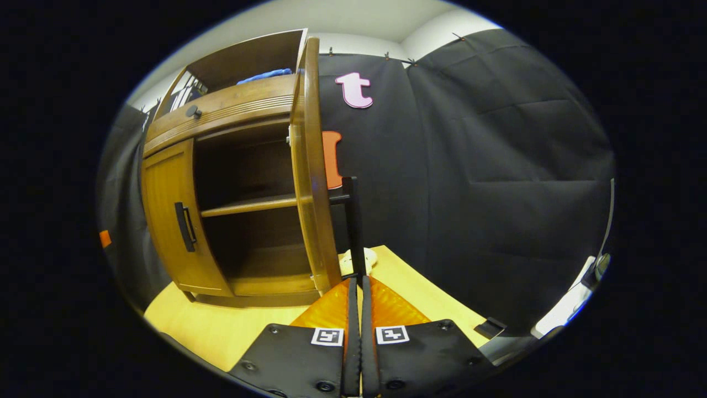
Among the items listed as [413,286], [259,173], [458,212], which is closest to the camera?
[413,286]

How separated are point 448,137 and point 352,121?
529 millimetres

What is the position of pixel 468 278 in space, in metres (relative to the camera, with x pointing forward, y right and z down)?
(0.757, 0.638, 0.480)

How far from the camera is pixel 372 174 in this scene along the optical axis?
0.883 m

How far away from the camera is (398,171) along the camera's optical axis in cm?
90.0

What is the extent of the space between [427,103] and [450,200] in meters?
0.680

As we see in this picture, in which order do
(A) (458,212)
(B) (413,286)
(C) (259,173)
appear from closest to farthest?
(B) (413,286)
(C) (259,173)
(A) (458,212)

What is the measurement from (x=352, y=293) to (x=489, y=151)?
89.9 centimetres

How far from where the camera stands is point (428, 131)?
0.901 m

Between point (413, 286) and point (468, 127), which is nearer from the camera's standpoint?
point (413, 286)

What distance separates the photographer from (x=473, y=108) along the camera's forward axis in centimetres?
63.8

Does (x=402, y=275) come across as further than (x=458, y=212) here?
No

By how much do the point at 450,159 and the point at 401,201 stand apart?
0.382m

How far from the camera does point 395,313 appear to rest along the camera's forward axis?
0.264ft

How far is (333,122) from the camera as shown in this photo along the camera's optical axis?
0.821m

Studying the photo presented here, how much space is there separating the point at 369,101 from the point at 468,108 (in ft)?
1.808

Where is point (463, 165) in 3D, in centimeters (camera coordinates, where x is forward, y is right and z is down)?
(76.6, 55.8, -21.9)

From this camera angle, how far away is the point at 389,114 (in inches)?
33.91

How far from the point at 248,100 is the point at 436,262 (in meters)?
1.216

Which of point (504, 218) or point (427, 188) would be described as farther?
point (427, 188)

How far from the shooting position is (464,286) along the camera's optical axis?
0.775 metres

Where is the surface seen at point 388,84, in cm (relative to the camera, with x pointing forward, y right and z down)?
(84.3, 20.8, -82.8)

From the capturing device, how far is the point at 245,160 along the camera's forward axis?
1.993 feet
